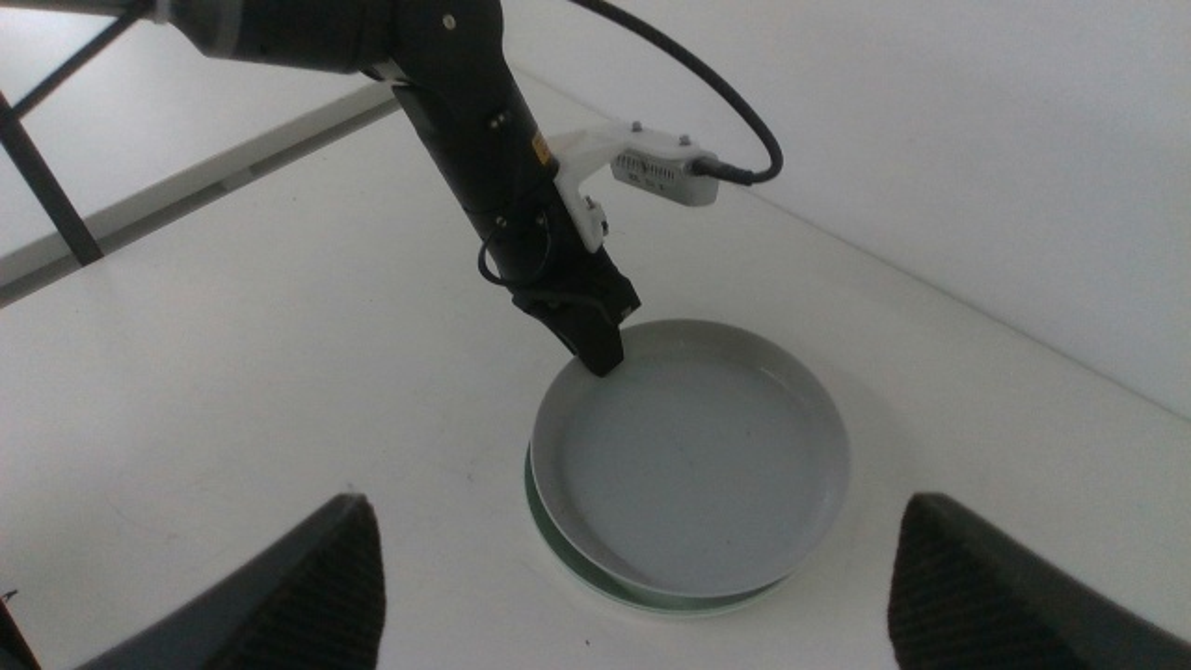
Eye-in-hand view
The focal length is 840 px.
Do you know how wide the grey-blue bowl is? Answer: 19.7 centimetres.
